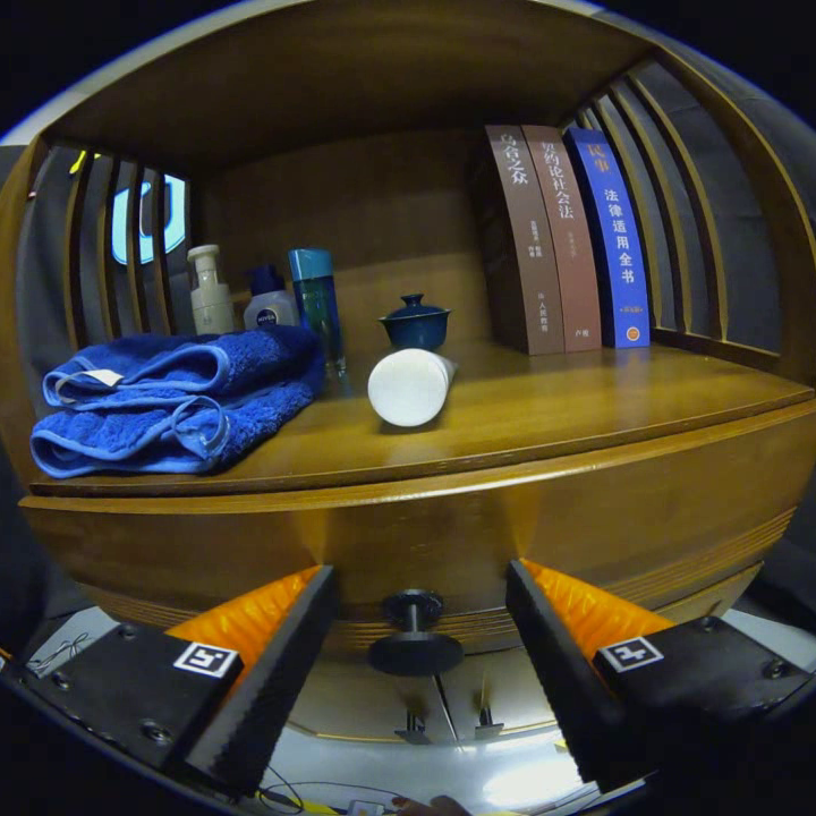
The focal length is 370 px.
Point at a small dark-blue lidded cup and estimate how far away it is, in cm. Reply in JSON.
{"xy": [415, 322], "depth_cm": 33.5}
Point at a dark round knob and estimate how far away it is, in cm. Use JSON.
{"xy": [414, 644], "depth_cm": 10.1}
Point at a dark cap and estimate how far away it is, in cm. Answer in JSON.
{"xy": [265, 280], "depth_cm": 33.7}
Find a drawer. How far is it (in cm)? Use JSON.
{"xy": [410, 533], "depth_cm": 12.4}
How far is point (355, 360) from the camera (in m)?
0.393
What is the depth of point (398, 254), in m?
0.423
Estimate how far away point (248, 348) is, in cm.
18.1
